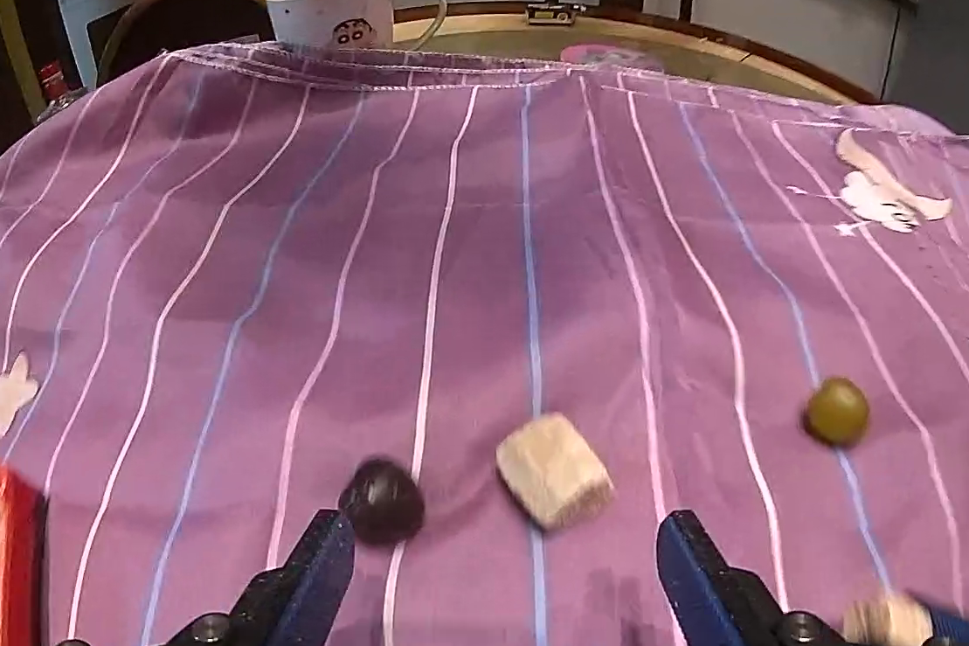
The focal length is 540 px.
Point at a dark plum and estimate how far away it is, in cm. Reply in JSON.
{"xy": [383, 500], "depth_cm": 15.8}
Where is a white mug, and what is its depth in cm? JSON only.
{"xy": [333, 8], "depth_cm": 30.2}
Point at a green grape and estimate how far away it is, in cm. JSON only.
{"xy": [837, 410], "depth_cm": 18.0}
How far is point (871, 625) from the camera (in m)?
0.111
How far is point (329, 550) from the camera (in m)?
0.100
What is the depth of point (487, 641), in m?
0.148
